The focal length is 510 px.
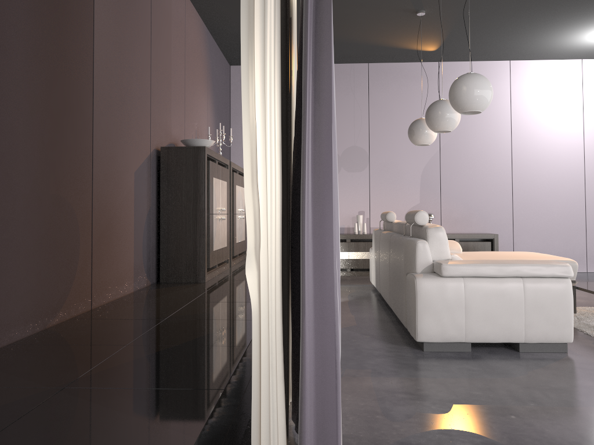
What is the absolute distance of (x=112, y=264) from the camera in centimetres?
322

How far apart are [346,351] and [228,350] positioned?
4.19 ft

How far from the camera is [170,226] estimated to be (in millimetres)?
4052

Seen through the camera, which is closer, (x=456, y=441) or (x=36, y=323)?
(x=456, y=441)

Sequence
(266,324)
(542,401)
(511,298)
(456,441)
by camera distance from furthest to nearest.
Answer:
(511,298), (542,401), (456,441), (266,324)

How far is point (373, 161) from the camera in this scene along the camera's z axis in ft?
24.1

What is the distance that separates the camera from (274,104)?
1392 mm

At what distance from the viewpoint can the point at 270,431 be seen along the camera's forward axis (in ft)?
4.43

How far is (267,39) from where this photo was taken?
4.56 ft

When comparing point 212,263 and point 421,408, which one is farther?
point 212,263

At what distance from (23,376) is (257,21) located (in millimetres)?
1381

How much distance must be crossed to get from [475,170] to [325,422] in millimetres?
6258

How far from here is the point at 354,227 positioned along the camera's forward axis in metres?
7.32

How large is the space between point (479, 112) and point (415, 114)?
363 centimetres

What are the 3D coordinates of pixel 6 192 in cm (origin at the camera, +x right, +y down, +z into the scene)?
(-121, -2, 213)

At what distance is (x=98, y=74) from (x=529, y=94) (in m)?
6.19

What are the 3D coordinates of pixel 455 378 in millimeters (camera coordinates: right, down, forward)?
(800, 917, 2592)

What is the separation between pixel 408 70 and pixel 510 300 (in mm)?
4955

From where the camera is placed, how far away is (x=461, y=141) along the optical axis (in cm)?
729

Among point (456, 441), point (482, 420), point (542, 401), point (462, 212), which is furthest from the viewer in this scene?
point (462, 212)

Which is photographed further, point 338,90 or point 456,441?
point 338,90

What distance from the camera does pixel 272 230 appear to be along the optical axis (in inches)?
54.0

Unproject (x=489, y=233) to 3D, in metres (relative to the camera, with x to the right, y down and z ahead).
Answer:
(2.61, 0.50, 6.98)
